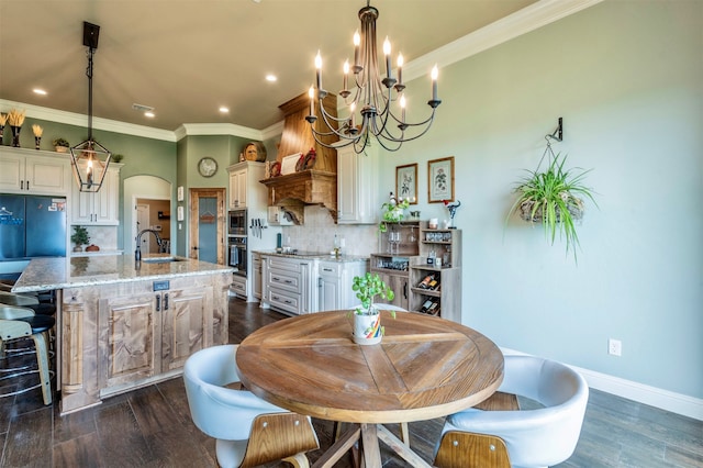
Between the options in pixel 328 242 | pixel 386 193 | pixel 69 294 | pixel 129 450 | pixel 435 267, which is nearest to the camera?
pixel 129 450

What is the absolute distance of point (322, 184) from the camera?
4711 millimetres

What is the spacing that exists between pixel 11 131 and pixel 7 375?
164 inches

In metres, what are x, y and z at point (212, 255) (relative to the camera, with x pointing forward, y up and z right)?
(6.38, -0.41, -2.68)

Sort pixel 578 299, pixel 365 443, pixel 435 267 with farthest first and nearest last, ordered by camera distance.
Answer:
pixel 435 267 > pixel 578 299 > pixel 365 443

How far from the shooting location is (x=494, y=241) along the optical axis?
3238mm

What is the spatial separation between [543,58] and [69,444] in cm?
451

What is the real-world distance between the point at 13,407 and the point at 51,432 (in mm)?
587

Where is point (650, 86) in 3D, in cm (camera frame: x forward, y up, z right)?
(242, 108, 220)

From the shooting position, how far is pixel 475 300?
11.2ft

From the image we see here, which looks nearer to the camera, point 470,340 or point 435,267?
point 470,340

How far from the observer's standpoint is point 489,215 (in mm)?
3277

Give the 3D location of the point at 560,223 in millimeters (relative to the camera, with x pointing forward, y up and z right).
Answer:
(2801, 88, 1774)

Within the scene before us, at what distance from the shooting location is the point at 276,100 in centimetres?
504

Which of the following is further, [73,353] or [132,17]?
[132,17]

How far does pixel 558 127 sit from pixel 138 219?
31.6 ft

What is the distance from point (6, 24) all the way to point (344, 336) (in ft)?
14.3

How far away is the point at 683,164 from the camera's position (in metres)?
2.30

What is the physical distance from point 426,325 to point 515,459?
0.78 meters

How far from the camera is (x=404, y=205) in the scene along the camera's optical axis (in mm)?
3811

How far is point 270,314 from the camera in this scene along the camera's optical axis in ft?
16.3

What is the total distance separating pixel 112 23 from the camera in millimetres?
3131

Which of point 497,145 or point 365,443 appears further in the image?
point 497,145
